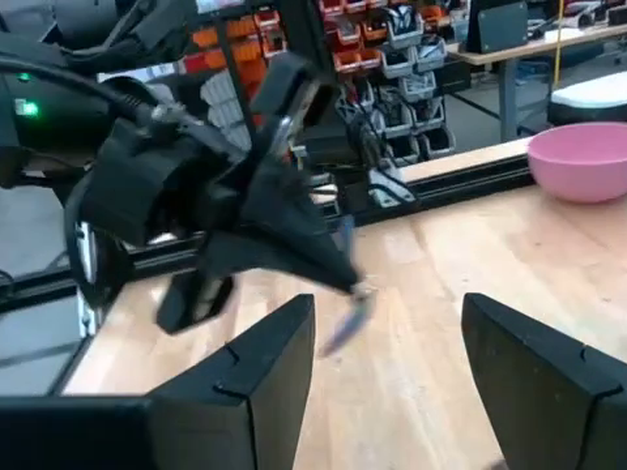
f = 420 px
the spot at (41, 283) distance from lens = 67.0 cm
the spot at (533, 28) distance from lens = 199.0 cm
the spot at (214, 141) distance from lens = 25.2 cm
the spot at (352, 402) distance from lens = 35.3 cm
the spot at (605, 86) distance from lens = 164.3 cm
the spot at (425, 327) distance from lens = 40.8 cm
